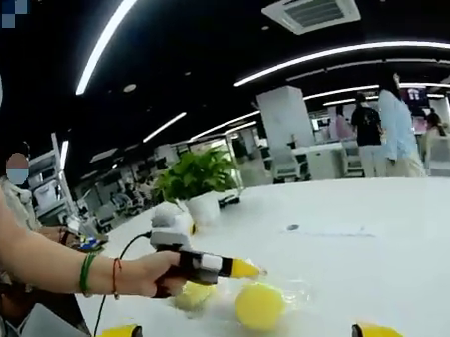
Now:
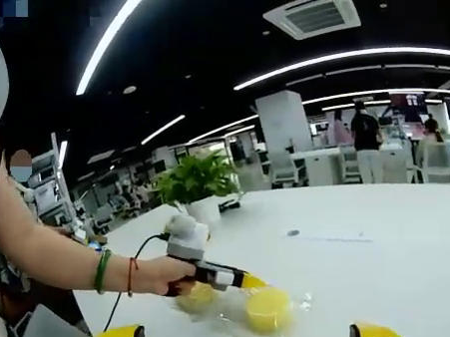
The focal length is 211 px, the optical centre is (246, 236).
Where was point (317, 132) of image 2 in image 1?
[319, 127]
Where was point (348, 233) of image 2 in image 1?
[350, 228]
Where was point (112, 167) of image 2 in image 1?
[114, 165]
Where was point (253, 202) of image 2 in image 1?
[253, 198]
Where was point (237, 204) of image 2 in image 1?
[237, 200]
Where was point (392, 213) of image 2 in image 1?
[395, 207]
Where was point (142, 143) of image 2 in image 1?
[143, 140]
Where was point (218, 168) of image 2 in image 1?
[216, 163]
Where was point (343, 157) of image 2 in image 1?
[345, 151]
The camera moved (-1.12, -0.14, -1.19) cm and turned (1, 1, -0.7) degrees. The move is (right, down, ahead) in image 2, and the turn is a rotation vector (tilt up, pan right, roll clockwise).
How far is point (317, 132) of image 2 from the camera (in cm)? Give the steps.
In image 1: (319, 127)
Lens distortion: too large to triangulate
Depth by eye ≈ 500.3 cm
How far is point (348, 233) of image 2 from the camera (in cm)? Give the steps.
In image 1: (350, 228)
Lens distortion: too large to triangulate
Depth by eye ≈ 54.7 cm
